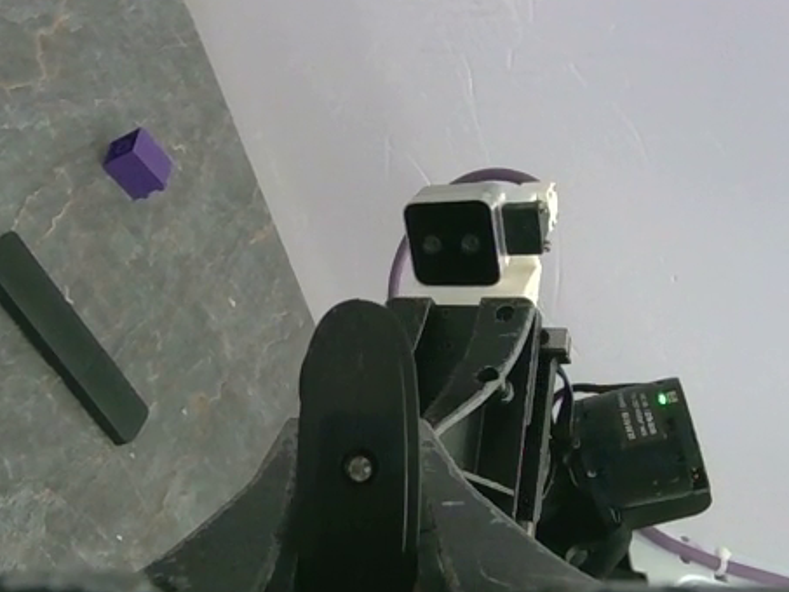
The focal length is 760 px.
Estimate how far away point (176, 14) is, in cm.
75.9
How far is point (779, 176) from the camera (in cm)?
70.3
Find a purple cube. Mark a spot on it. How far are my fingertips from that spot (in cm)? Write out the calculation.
Where the fingertips would meet: at (361, 432), depth: about 14.9 cm
Purple cube: at (134, 162), depth: about 57.2 cm
Forward = object depth - fingertip depth = 57.2 - 14.9 = 42.3 cm
Right of the fingertips: about -17.8 cm
Down from the fingertips: about -15.2 cm
Straight-line distance = sqrt(forward^2 + right^2 + down^2) = sqrt(42.3^2 + (-17.8)^2 + (-15.2)^2) = 48.3 cm
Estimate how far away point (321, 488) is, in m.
0.097
